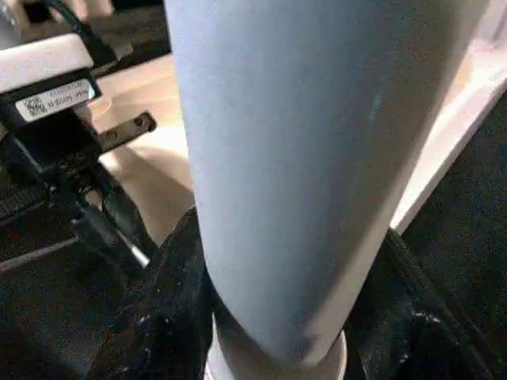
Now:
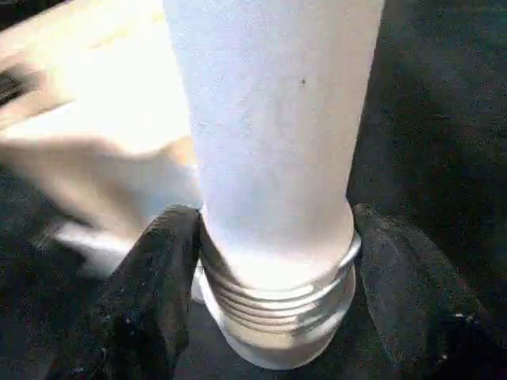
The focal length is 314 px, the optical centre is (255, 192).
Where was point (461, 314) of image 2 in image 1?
on the gripper
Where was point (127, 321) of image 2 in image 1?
on the gripper
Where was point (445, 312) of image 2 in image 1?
on the gripper
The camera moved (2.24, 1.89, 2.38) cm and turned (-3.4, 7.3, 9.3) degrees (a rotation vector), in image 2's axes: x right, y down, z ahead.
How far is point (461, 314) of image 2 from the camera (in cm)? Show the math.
Match in image 1: it moves with the camera, so can't triangulate
Depth by eye: about 5.8 cm
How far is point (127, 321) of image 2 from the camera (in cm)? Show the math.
Match in image 1: it moves with the camera, so can't triangulate
Depth by eye: about 5.6 cm
